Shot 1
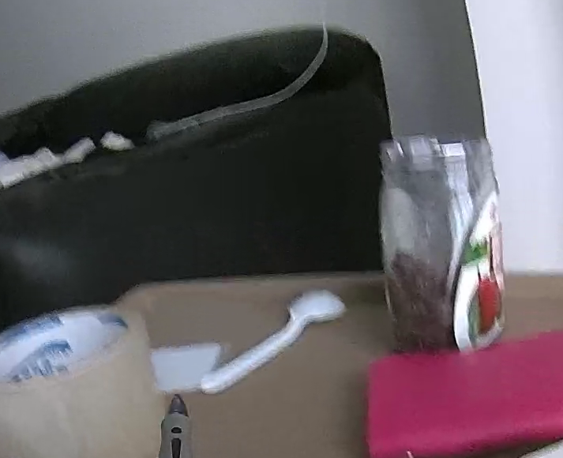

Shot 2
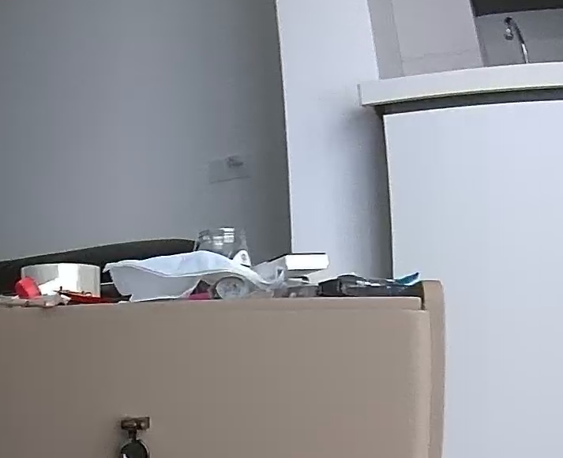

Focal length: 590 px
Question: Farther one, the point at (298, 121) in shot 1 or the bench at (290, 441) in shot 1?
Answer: The point at (298, 121) in shot 1.

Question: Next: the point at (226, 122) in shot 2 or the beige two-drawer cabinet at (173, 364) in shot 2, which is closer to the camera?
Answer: The beige two-drawer cabinet at (173, 364) in shot 2.

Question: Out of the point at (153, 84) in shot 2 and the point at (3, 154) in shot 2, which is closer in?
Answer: The point at (153, 84) in shot 2.

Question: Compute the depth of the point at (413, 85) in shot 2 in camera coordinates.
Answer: 118.7 cm.

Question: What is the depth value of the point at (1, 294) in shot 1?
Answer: 68.6 cm.

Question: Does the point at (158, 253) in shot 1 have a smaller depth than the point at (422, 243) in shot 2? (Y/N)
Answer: Y.

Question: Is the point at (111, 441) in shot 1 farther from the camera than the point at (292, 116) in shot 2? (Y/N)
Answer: N.

